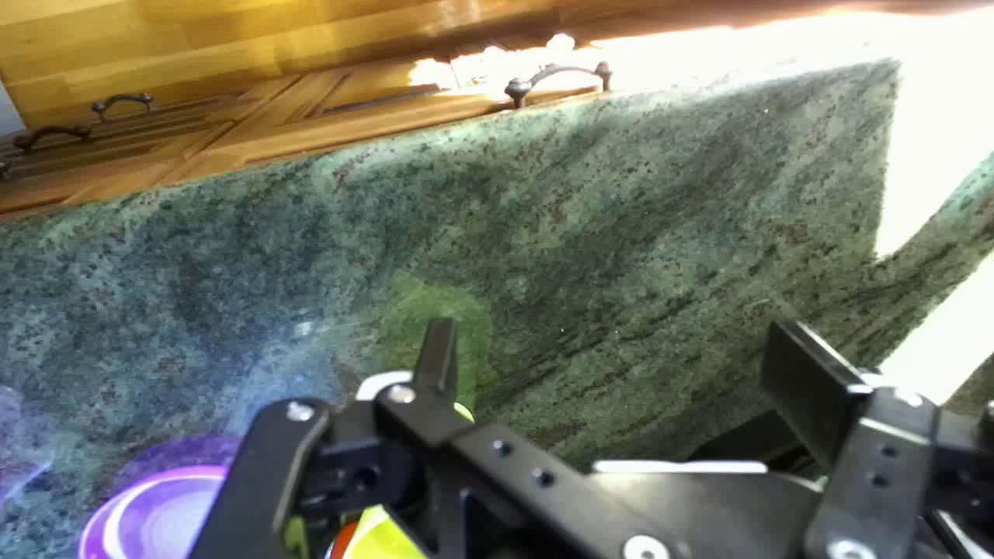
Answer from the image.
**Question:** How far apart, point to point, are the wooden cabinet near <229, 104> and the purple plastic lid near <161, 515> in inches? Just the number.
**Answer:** 17.4

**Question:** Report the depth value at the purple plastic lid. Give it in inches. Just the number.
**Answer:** 18.2

